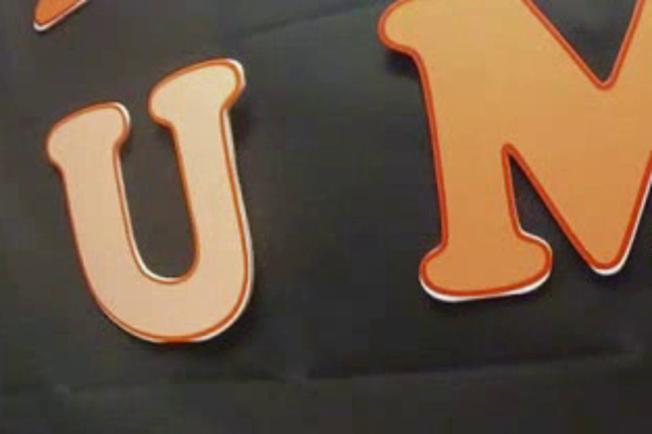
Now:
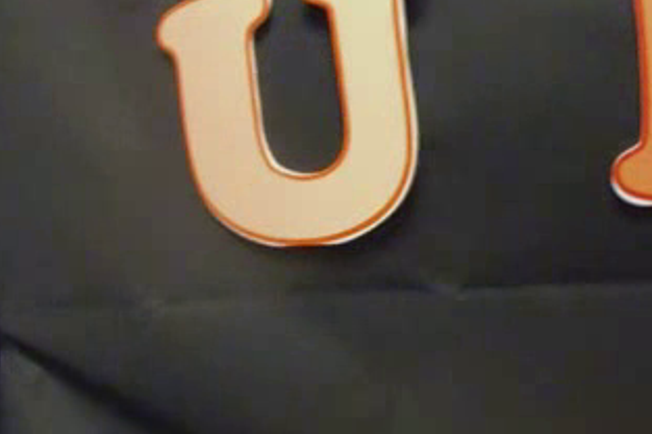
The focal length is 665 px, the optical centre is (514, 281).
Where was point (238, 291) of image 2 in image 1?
[130, 380]
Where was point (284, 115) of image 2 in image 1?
[148, 226]
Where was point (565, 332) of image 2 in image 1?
[402, 414]
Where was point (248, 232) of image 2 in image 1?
[132, 329]
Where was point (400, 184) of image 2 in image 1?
[243, 289]
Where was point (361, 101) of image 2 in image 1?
[204, 214]
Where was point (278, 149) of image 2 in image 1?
[146, 256]
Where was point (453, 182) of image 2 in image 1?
[289, 284]
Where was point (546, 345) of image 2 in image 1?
[388, 426]
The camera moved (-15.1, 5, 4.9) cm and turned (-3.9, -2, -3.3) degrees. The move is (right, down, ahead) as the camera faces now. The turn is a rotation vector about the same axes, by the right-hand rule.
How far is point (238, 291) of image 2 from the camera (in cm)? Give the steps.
Match in image 1: (130, 380)
Lens distortion: too large to triangulate
Depth by eye ≈ 71.2 cm
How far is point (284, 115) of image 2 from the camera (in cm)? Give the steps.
Match in image 1: (148, 226)
Lens distortion: too large to triangulate
Depth by eye ≈ 64.5 cm
